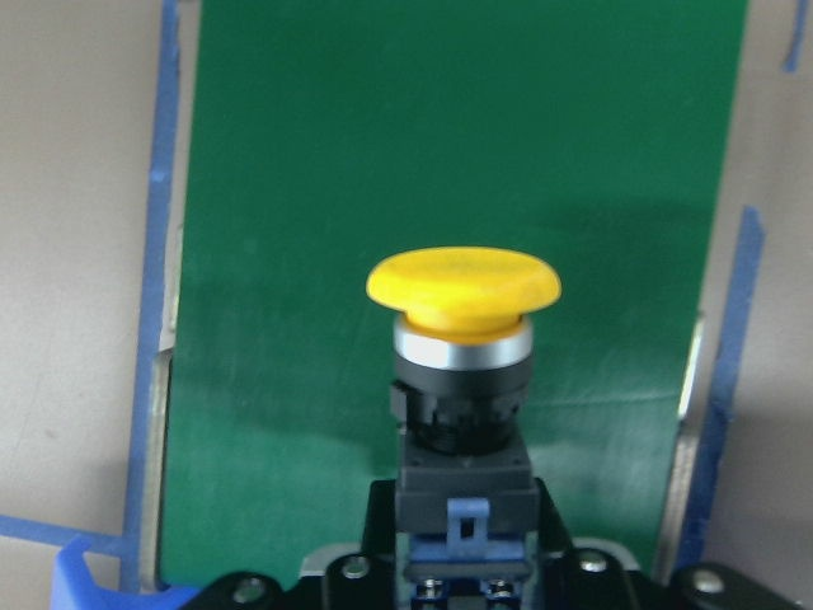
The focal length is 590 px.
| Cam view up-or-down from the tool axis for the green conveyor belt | up |
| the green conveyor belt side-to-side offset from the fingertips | 2.5 cm left |
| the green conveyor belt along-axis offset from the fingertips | 2.6 cm |
